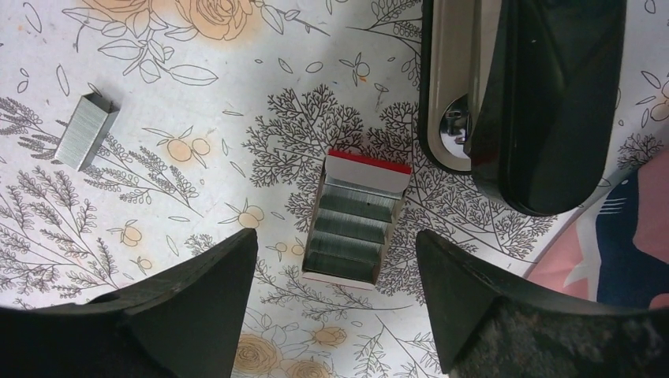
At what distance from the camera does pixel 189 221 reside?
0.584 ft

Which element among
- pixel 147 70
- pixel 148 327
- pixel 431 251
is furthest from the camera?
pixel 147 70

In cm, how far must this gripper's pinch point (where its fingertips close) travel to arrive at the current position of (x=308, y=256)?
3.2

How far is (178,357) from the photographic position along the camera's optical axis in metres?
0.078

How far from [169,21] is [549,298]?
0.158 m

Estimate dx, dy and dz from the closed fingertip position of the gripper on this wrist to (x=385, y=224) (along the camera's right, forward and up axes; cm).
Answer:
(2.4, 1.6, 0.3)

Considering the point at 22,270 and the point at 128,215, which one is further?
the point at 22,270

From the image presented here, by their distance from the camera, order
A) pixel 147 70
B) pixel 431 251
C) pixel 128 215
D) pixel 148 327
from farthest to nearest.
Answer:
pixel 128 215 > pixel 147 70 > pixel 431 251 > pixel 148 327

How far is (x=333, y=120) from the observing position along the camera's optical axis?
15.1 cm

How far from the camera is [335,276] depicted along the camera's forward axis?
0.175 meters

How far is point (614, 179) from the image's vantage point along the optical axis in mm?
158

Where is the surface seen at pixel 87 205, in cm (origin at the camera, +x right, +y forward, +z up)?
(-13.1, 17.6, -0.6)

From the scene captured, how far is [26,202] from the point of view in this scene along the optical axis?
177mm

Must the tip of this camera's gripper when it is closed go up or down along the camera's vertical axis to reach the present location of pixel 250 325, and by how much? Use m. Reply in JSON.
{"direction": "down", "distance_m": 0.064}

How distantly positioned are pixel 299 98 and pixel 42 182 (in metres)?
0.140

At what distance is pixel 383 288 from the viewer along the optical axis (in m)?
0.193

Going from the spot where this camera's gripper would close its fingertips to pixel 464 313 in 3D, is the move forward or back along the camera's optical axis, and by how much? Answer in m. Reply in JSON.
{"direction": "back", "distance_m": 0.056}

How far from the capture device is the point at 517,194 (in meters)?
0.088

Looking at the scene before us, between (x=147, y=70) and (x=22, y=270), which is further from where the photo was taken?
(x=22, y=270)

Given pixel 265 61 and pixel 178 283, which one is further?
pixel 265 61

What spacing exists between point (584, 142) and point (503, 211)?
0.298 ft

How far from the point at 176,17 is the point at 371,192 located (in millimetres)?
109

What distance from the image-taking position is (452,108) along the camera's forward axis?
0.136 metres

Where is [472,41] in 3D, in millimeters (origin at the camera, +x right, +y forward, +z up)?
(47, 117, 52)

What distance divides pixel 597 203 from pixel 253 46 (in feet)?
0.560

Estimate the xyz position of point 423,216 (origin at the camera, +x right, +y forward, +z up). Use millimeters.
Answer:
(43, 171, -12)

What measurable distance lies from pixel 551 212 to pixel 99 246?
21.4 cm
